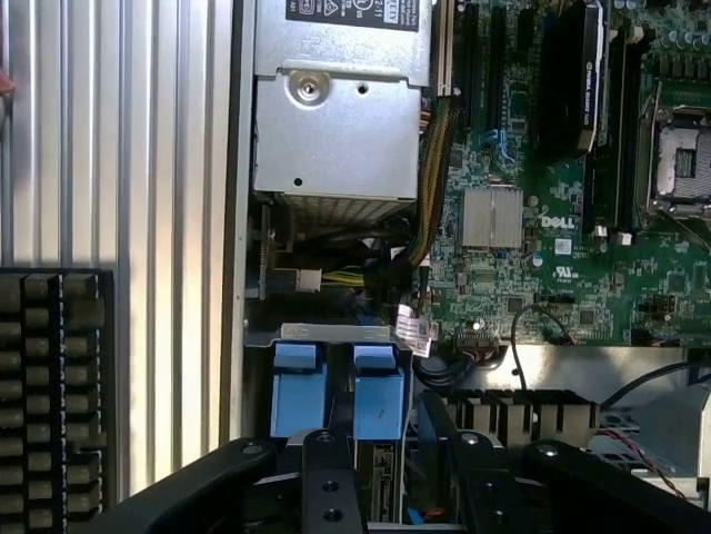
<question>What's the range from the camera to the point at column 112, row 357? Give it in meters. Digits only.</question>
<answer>0.316</answer>
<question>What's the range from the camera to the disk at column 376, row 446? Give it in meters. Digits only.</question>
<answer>0.188</answer>
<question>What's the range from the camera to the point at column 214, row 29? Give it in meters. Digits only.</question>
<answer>0.326</answer>
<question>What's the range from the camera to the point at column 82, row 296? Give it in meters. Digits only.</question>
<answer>0.294</answer>
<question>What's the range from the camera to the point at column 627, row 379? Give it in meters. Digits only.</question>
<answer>0.351</answer>
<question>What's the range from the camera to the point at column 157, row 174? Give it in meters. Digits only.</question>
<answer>0.326</answer>
